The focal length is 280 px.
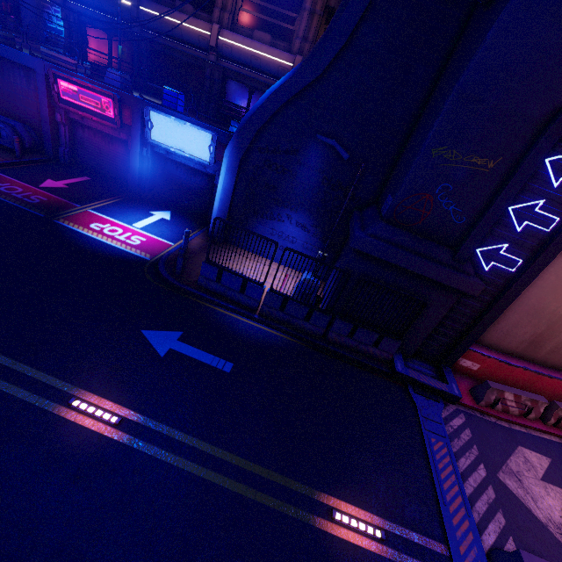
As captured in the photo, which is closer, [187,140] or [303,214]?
[303,214]

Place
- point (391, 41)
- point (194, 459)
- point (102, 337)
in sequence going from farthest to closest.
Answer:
1. point (391, 41)
2. point (102, 337)
3. point (194, 459)

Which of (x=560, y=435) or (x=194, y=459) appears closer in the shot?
(x=194, y=459)

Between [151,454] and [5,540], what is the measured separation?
222 cm

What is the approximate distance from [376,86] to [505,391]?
38.9 ft

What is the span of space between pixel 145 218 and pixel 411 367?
13926 millimetres

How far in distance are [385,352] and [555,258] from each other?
633cm

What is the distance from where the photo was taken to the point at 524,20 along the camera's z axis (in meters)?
6.11

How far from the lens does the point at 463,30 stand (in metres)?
8.87

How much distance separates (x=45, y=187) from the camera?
44.5ft

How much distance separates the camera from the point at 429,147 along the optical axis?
26.7 ft

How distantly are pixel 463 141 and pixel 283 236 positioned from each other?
25.5 feet

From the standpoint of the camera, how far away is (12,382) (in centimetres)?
620

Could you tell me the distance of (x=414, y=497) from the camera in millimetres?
6922

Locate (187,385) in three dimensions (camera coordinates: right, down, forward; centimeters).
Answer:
(-248, 276, 746)

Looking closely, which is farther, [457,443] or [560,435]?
[560,435]

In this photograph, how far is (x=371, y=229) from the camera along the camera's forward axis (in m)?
9.28

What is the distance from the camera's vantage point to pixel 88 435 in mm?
5844

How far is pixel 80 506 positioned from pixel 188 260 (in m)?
8.53

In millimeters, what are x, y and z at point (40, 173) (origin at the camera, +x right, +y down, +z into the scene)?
(-12473, -5587, 14594)

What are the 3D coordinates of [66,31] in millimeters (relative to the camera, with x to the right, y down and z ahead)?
(-14052, -16350, 18391)

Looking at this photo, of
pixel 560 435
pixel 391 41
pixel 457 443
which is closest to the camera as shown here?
pixel 457 443

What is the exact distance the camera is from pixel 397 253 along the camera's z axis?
29.7ft
